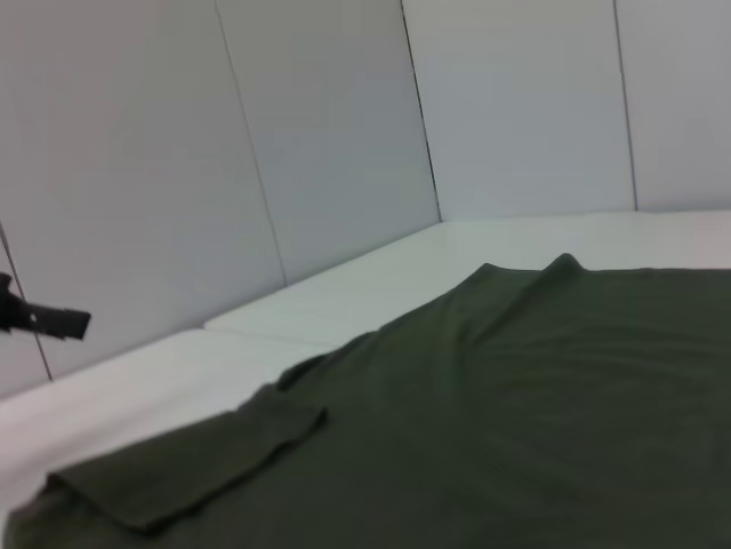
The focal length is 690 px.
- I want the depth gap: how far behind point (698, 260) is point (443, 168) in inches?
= 22.0
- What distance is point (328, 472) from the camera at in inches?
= 19.5
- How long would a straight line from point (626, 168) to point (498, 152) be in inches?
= 9.5
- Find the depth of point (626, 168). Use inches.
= 43.6
